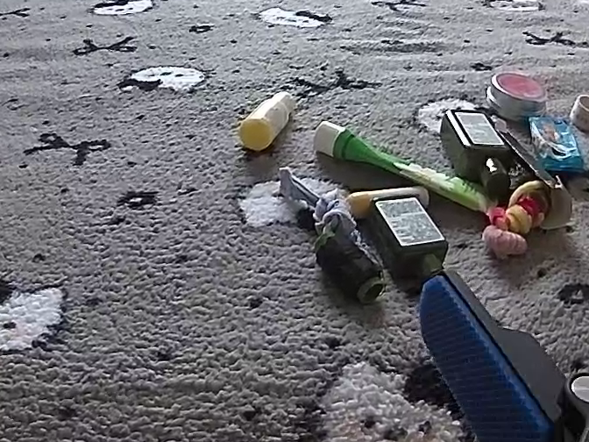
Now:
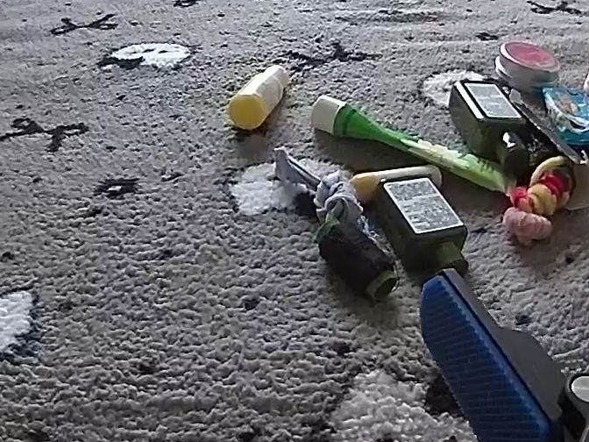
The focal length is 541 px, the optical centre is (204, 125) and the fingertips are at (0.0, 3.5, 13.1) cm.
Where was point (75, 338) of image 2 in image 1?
[101, 329]
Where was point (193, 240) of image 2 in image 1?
[205, 247]
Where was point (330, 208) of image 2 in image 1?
[327, 222]
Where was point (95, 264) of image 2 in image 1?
[119, 266]
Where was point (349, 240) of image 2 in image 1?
[342, 250]
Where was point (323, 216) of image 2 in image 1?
[321, 229]
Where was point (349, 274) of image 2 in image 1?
[342, 280]
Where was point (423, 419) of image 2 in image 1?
[402, 405]
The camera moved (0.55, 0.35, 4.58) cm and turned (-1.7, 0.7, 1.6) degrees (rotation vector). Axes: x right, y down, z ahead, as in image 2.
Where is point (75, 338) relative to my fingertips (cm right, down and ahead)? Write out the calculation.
Match in image 1: (101, 329)
Lens distortion: too large to triangulate
Depth ≈ 27.1 cm
Right of the camera ≈ -7.0 cm
Down from the camera ≈ 11.6 cm
From the fingertips = (right, down, depth) − fingertips = (-7.0, 11.6, 27.1) − (0.0, 3.5, 13.1) = (-7.0, 8.1, 14.0) cm
Is that point where the fingertips would close? no
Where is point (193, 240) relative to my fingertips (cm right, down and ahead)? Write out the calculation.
Match in image 1: (205, 247)
Lens distortion: too large to triangulate
Depth ≈ 33.1 cm
Right of the camera ≈ -0.7 cm
Down from the camera ≈ 7.2 cm
From the fingertips = (right, down, depth) − fingertips = (-0.7, 7.2, 33.1) − (0.0, 3.5, 13.1) = (-0.7, 3.7, 20.0) cm
Is that point where the fingertips would close? no
